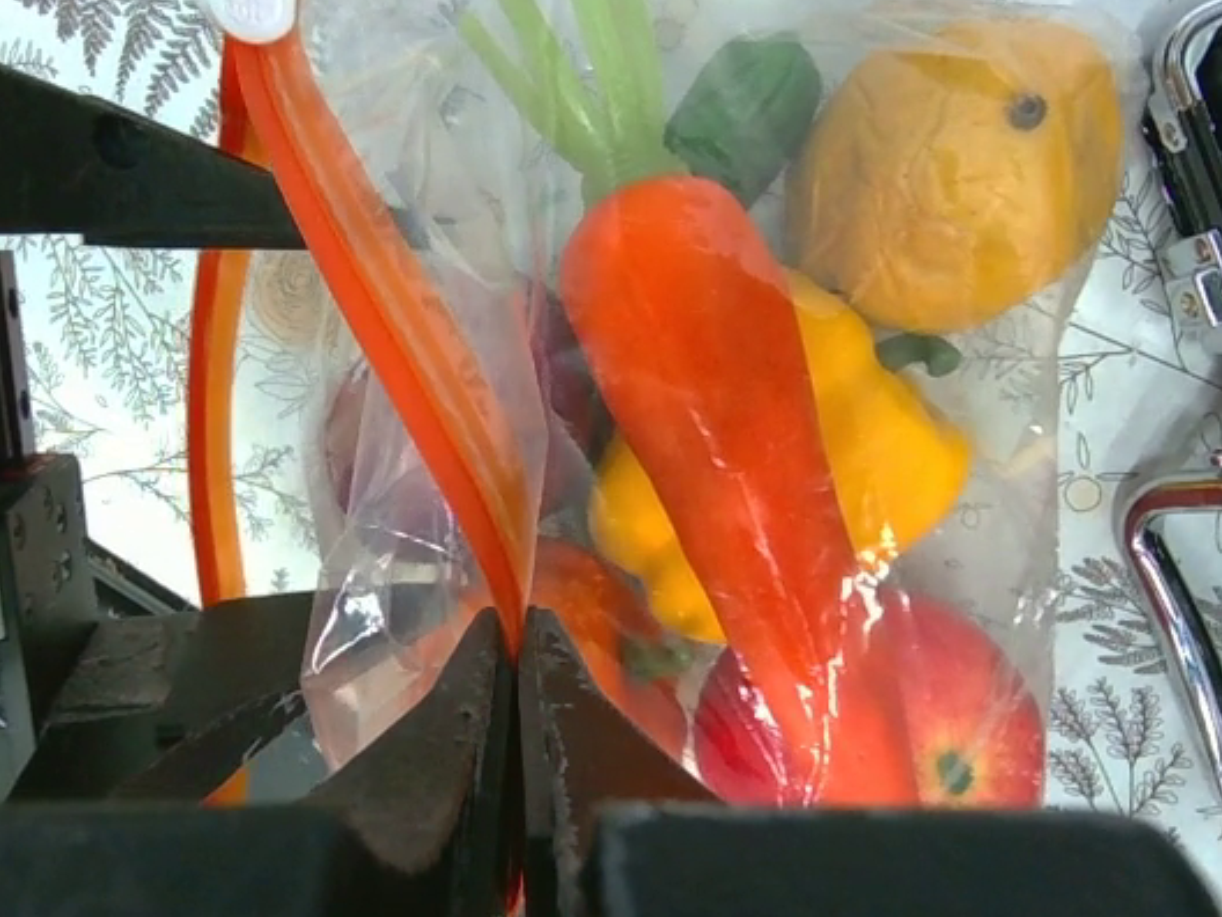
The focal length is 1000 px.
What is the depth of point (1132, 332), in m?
0.256
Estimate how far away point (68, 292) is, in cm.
33.1
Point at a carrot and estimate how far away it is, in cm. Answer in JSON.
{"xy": [674, 276], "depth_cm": 18.7}
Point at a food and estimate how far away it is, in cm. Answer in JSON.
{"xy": [952, 181], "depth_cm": 18.6}
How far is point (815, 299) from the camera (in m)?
0.196
